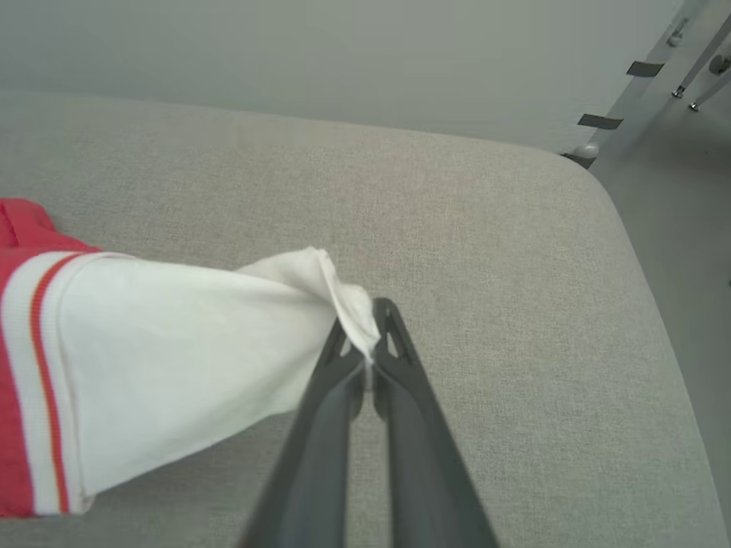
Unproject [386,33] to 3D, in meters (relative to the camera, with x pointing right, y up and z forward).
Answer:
(0.030, 0.340, 0.521)

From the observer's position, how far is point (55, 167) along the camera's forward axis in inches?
13.09

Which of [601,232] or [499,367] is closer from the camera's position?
[499,367]

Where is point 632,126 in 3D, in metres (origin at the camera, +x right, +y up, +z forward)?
(0.836, 0.462, 1.164)

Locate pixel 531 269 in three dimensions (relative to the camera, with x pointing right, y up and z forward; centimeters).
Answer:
(14.9, 0.4, 33.6)

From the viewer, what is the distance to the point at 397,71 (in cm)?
56.4

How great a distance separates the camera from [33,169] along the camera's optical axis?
329 mm

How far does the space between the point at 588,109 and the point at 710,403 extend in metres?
0.584

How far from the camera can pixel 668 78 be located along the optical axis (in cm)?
134.7

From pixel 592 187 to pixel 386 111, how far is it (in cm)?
34.5

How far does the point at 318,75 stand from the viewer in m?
0.580

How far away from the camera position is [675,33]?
0.487 m

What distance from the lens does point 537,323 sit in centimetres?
30.8

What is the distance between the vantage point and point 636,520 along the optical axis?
244 mm

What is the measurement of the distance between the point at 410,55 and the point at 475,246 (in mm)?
361

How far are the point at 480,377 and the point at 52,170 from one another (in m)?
0.418

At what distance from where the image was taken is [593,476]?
25.4 cm

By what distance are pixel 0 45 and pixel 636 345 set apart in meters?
0.987

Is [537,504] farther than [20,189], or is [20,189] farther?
[20,189]

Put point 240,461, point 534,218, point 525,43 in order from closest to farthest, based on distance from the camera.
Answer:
point 240,461 < point 534,218 < point 525,43

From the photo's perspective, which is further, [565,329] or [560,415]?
[565,329]

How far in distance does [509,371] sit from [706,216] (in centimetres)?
105.6

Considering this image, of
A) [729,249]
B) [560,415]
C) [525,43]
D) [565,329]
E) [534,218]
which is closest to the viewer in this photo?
[560,415]
